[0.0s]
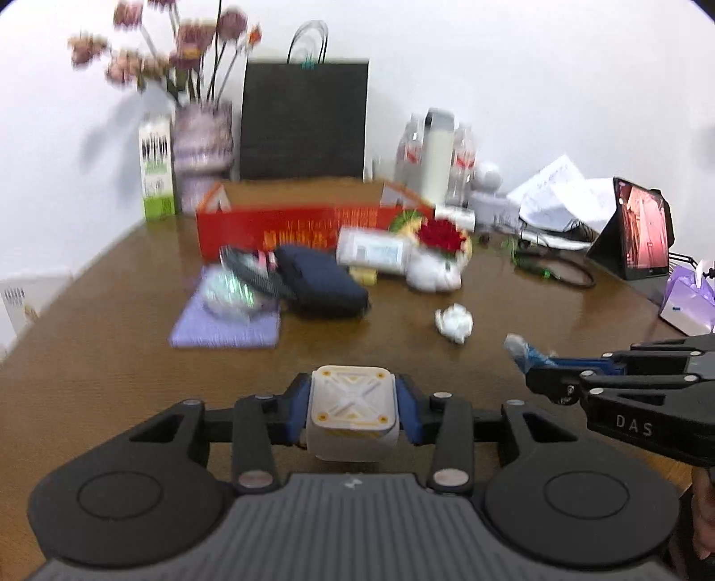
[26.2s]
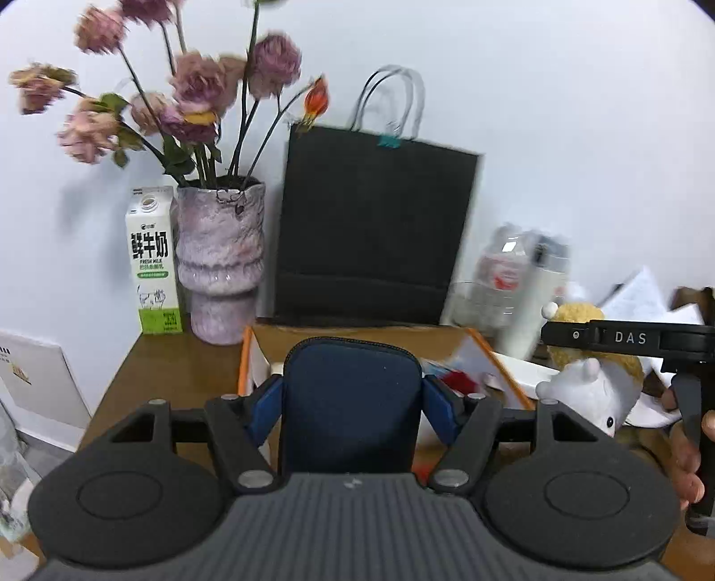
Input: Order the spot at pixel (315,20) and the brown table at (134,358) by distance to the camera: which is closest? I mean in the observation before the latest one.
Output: The brown table at (134,358).
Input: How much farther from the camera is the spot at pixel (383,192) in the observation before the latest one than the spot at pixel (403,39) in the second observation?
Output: 26.4 cm.
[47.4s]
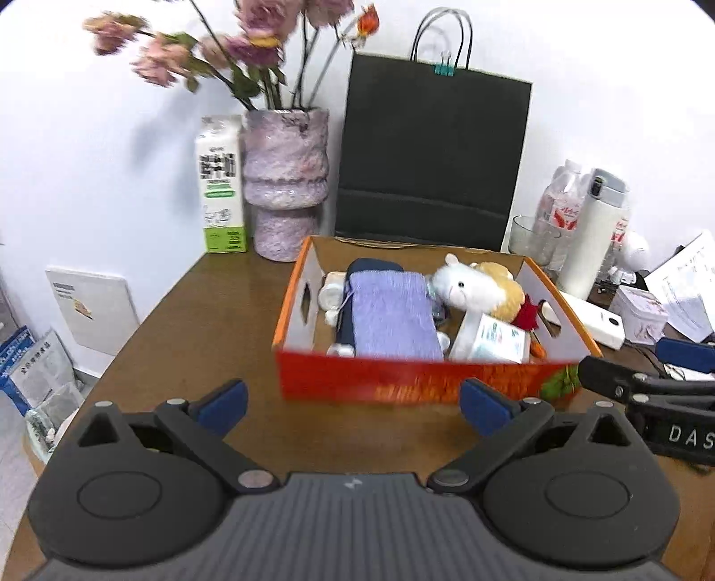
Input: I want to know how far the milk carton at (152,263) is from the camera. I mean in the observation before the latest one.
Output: 42.3 cm.
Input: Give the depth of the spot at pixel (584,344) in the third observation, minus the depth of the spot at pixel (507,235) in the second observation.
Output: -24.4 cm.
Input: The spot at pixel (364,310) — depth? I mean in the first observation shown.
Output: 31.3 cm.
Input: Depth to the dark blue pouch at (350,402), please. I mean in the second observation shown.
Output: 12.8 cm.
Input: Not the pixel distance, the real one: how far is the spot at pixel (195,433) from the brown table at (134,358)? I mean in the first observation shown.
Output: 21.8 cm.
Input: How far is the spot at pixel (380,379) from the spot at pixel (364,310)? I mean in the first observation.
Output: 17.9 cm.
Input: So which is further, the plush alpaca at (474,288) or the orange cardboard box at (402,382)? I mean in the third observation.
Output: The plush alpaca.
